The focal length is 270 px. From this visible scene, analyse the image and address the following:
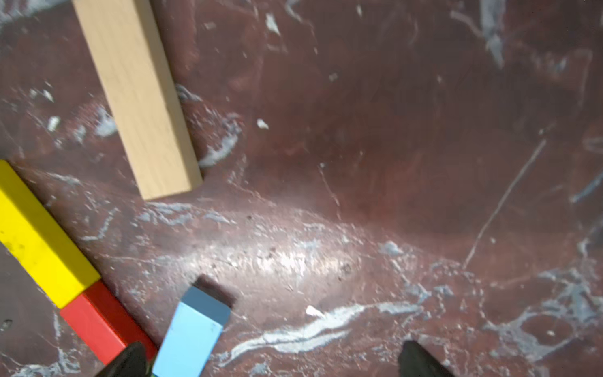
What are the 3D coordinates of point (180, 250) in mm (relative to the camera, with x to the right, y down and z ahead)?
(-73, 35, 156)

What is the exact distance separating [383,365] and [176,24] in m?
0.202

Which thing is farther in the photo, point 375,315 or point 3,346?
point 3,346

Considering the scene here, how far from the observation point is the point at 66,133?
0.475 feet

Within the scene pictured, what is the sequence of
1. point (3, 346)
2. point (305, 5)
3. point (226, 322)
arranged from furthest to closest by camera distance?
point (3, 346)
point (226, 322)
point (305, 5)

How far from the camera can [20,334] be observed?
0.190 meters

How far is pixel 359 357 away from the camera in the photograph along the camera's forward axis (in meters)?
0.161

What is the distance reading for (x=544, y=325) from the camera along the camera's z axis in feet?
0.478

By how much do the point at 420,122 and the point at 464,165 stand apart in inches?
1.06

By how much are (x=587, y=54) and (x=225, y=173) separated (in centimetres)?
15.4

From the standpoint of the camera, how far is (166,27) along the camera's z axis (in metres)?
0.127

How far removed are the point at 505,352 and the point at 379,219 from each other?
0.308 ft

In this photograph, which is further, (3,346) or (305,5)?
(3,346)

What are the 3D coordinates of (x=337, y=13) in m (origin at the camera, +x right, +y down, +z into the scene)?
(0.014, -0.069, 0.120)

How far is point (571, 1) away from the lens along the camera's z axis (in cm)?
11.4

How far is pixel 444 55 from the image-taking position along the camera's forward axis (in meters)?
0.121

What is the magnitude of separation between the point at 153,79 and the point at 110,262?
4.58 inches

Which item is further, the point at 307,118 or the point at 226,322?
the point at 226,322

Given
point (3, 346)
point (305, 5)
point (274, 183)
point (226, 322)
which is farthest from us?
point (3, 346)

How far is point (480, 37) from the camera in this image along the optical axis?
11.9cm

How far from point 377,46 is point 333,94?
0.97 inches

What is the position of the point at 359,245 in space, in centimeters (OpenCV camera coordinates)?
(2.9, 2.7, 14.4)

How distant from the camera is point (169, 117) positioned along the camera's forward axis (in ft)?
0.405
